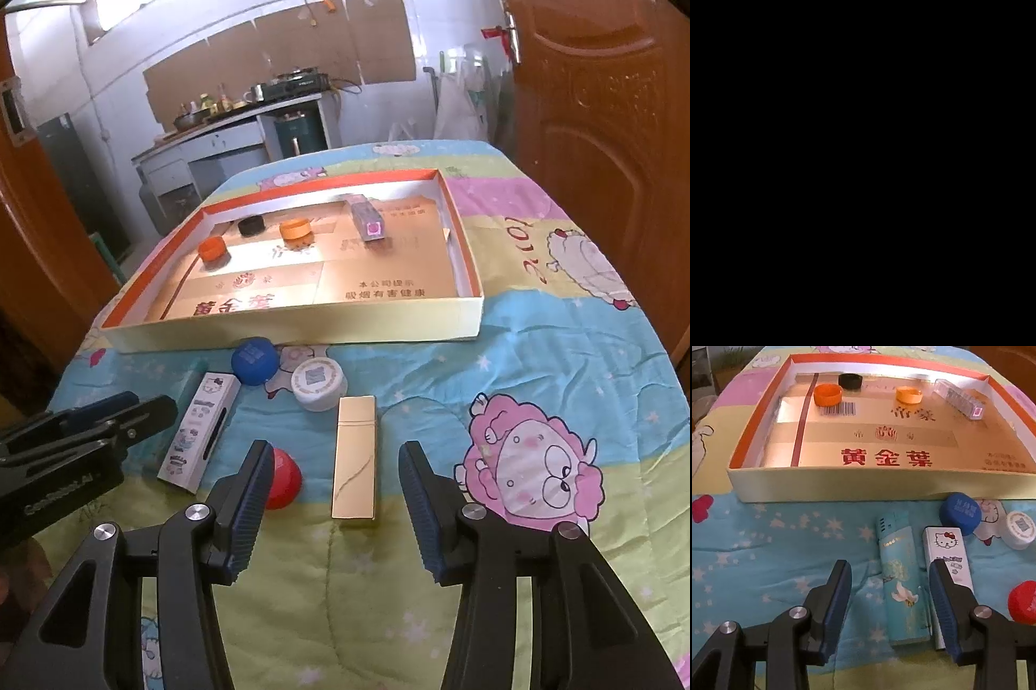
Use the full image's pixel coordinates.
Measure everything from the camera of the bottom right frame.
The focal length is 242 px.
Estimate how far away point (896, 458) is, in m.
0.20
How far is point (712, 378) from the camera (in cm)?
123.0
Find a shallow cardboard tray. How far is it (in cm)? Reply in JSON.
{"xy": [894, 488], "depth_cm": 16.1}
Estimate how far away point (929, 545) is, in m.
0.15
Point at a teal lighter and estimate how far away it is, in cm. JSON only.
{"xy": [902, 583], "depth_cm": 12.7}
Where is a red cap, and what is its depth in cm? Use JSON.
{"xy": [1029, 601], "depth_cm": 12.6}
